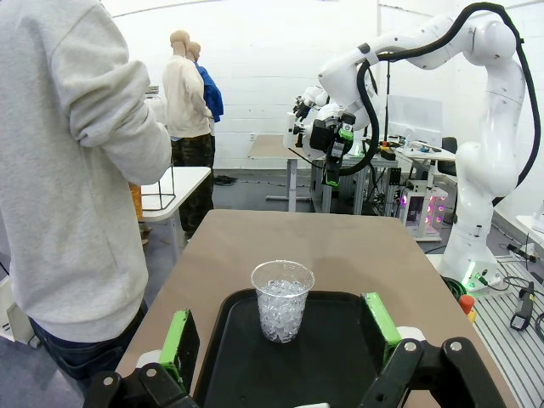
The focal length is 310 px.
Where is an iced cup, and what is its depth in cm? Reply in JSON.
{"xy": [281, 299], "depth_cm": 39.8}
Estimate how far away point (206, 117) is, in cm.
211.1
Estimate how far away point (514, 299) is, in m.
0.67
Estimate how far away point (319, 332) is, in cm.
46.6
